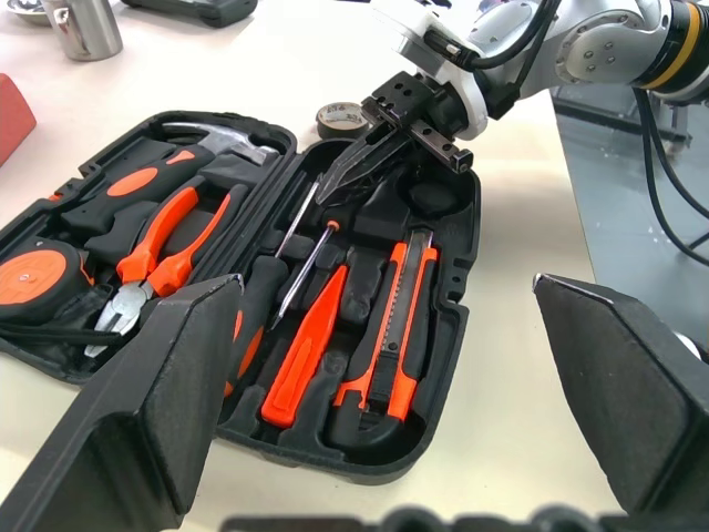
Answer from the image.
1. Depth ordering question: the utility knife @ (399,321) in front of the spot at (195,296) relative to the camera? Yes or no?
no
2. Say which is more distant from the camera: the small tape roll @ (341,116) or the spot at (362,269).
the small tape roll @ (341,116)
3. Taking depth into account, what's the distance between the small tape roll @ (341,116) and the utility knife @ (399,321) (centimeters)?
24.3 centimeters
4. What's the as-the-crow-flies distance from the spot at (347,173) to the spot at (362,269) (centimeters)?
7.0 centimeters
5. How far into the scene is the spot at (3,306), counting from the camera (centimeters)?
23.3 centimeters
